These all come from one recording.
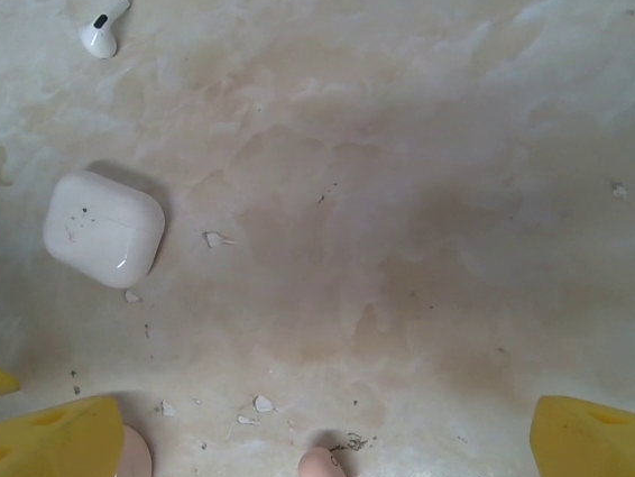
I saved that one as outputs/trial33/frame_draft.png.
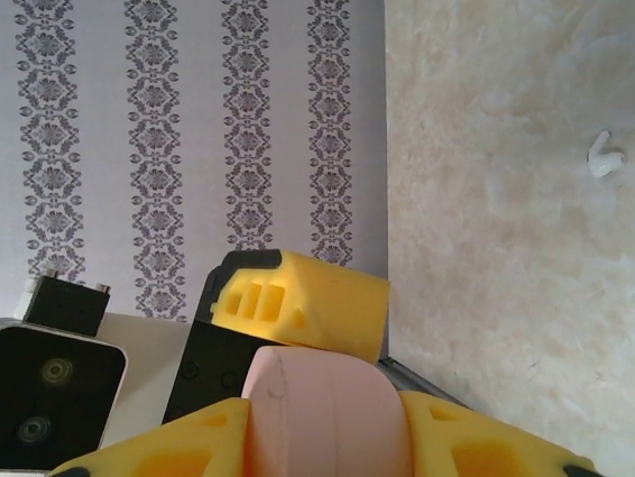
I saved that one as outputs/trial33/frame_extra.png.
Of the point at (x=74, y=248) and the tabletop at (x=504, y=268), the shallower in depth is the tabletop at (x=504, y=268).
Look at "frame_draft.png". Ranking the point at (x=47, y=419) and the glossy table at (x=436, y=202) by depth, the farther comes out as the glossy table at (x=436, y=202).
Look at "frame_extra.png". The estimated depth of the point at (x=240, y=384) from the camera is 162 mm.
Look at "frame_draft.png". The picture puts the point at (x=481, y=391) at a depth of 149 mm.
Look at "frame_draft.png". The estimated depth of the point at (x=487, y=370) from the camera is 149 mm.
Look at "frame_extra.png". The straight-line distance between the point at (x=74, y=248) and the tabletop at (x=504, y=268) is 561 mm.
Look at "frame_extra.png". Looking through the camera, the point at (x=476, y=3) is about 457 mm away.
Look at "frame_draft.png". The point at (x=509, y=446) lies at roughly 144 mm from the camera.
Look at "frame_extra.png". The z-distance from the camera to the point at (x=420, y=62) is 572 mm.
